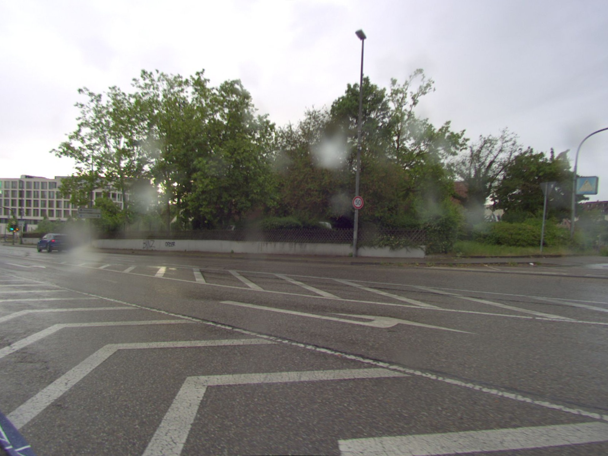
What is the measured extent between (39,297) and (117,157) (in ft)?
81.1

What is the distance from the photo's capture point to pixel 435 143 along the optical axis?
939 inches

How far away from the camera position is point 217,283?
10841mm

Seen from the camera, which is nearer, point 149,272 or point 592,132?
point 149,272

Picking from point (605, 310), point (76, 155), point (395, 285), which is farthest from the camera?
point (76, 155)

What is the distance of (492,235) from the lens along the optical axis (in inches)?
717

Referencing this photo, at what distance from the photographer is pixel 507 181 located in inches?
873

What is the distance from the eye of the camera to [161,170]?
30875 millimetres

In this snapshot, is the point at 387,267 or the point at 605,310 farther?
the point at 387,267

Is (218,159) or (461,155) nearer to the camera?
(461,155)

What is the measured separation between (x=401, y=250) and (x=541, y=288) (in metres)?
8.09

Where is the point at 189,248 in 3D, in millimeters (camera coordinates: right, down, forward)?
(-8349, 1448, 27306)

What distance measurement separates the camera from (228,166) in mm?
26046

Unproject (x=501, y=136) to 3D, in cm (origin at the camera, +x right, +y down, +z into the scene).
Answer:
(1200, -544, 2350)

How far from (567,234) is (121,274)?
19.9 metres

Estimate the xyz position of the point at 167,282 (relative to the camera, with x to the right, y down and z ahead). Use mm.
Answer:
(-4124, 1590, 11263)

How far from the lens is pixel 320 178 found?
19.2m

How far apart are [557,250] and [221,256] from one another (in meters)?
16.9

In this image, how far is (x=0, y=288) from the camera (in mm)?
10244

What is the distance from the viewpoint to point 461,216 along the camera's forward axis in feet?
54.4

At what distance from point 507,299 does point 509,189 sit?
1941 cm

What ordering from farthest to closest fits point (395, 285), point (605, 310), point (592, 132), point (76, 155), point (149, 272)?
1. point (76, 155)
2. point (592, 132)
3. point (149, 272)
4. point (395, 285)
5. point (605, 310)

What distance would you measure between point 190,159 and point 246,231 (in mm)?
6143
